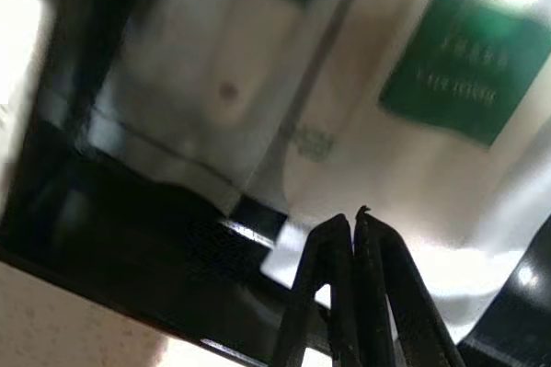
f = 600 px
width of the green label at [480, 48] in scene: 28 mm
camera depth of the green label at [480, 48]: 125 mm
